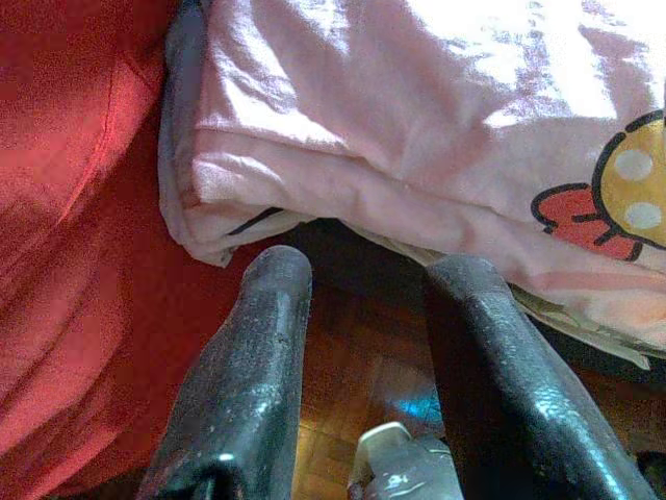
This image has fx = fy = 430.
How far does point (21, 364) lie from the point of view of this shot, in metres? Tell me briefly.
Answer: Roughly 0.247 m from the viewpoint.
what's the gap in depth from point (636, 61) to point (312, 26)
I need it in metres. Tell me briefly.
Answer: Roughly 0.030 m farther from the camera.
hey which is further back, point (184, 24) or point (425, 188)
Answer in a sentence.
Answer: Point (184, 24) is the farther one.
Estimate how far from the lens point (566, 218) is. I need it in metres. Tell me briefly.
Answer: Around 0.225 m.
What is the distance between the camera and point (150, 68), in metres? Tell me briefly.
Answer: Roughly 0.285 m from the viewpoint.
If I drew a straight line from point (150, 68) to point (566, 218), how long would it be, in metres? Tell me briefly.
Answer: ~0.274 m
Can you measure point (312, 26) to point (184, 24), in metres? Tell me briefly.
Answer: Straight line: 0.135 m.
